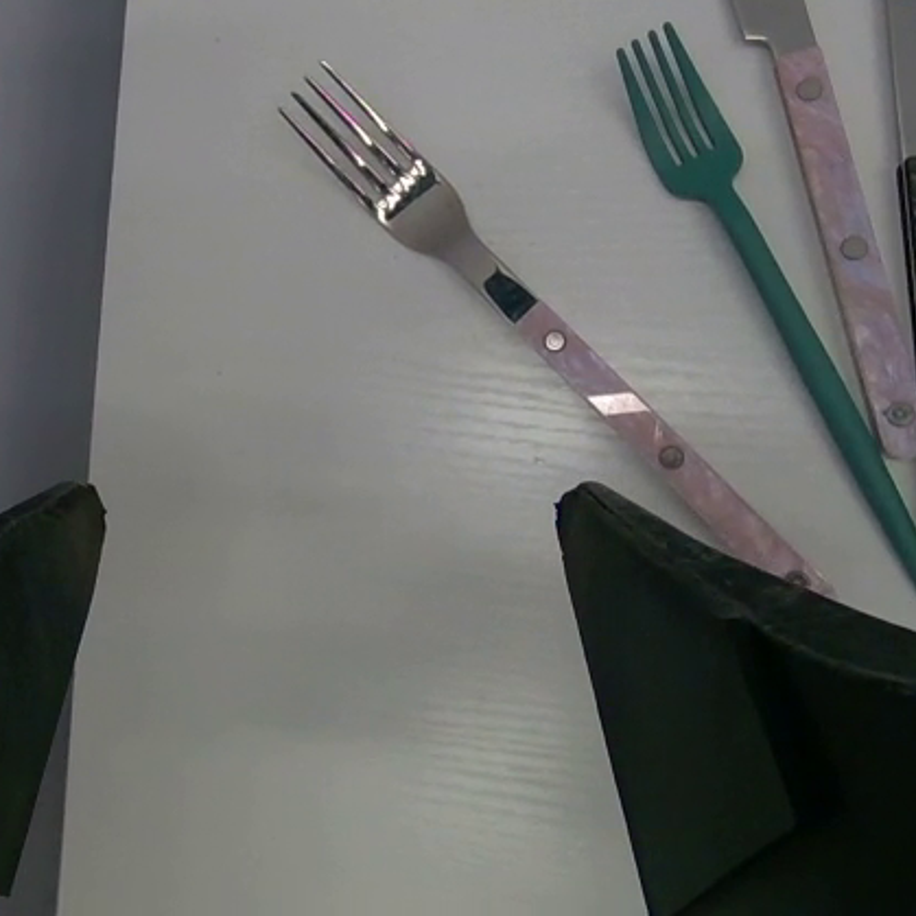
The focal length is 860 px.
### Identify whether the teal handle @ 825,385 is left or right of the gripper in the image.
Right

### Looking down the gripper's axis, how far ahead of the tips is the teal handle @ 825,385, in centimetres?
About 7 cm

